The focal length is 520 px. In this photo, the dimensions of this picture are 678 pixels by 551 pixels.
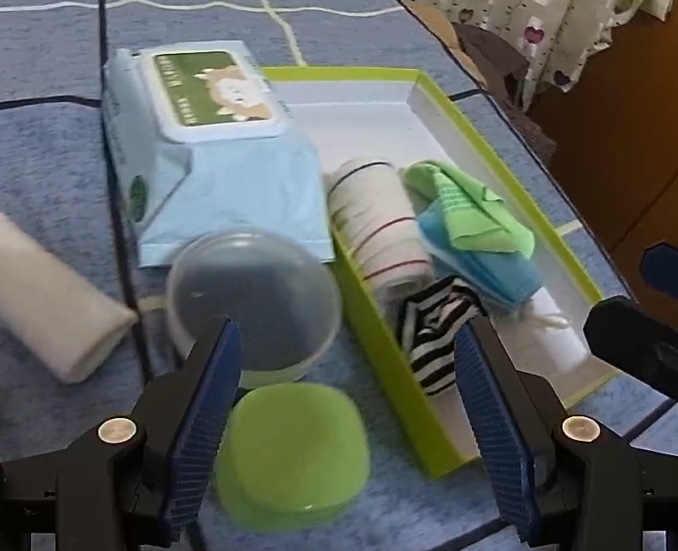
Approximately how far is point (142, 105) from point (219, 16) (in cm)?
23.4

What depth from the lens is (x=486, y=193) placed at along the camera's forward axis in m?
0.31

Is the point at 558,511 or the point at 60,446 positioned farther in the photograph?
the point at 60,446

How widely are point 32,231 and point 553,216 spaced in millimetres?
362

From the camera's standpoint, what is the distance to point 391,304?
0.898 feet

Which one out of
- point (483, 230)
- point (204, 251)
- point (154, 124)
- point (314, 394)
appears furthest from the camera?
point (483, 230)

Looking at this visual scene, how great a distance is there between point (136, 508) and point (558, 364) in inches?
11.30

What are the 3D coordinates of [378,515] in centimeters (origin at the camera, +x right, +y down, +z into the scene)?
(1.7, 11.1, 22.1)

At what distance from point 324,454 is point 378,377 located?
0.09 meters

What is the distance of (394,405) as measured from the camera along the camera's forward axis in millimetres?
253

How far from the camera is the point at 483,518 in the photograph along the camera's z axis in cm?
23.0

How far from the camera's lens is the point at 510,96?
3.188ft

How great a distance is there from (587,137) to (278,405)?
1073 millimetres

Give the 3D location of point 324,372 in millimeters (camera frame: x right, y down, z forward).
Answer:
(-7, 49, 258)

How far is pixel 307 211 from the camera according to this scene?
0.26 m

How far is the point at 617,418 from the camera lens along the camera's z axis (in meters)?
0.29

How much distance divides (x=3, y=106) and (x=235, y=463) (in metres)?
0.28

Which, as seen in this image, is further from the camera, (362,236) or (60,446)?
(362,236)

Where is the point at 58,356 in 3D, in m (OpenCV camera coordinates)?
(-0.122, 0.039, 0.202)

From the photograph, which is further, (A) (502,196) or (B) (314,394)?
(A) (502,196)

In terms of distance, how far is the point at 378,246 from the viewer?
25.9 centimetres

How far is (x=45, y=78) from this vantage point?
1.014ft

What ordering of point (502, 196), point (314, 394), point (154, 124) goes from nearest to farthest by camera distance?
point (314, 394)
point (154, 124)
point (502, 196)
